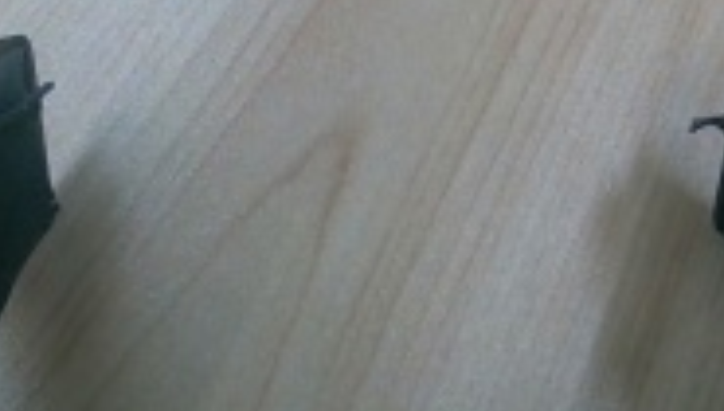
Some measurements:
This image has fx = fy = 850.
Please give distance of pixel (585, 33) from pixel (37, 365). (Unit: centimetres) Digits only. 7.8
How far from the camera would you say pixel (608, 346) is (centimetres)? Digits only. 9.8
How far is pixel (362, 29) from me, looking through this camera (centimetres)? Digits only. 10.9
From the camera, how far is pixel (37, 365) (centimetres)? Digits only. 9.4
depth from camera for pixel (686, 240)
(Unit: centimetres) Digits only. 10.3
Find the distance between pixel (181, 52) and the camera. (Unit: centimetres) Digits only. 10.6
